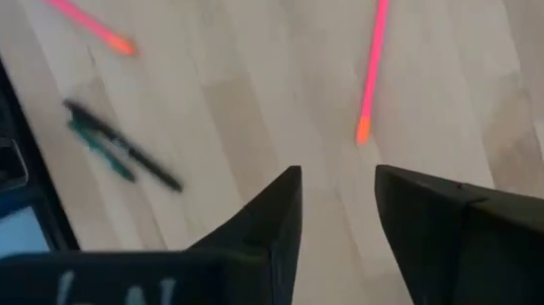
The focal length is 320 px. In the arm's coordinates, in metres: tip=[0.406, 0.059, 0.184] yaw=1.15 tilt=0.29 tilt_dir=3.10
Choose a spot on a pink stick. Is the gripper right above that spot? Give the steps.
Pink stick: at (375, 43)
Where the gripper would land: (345, 125)
Gap right in the image ≈ 0.026 m
Gap up in the image ≈ 0.075 m
Image right, in the arm's axes = (cos(yaw), sin(yaw)) = (cos(1.15), sin(1.15)) = (0.408, 0.913)
Image up, in the arm's axes = (-sin(yaw), cos(yaw)) = (-0.913, 0.408)
Move = gap right * image right + gap up * image up = 0.026 * (0.408, 0.913) + 0.075 * (-0.913, 0.408) = (-0.058, 0.054) m
Goal = tip + move = (0.406, 0.059) + (-0.058, 0.054) = (0.348, 0.113) m
Distance to move = sqrt((-0.058)^2 + 0.054^2) = 0.079 m
Lined up (within 0.02 m)? 0.079 >= 0.02, so no
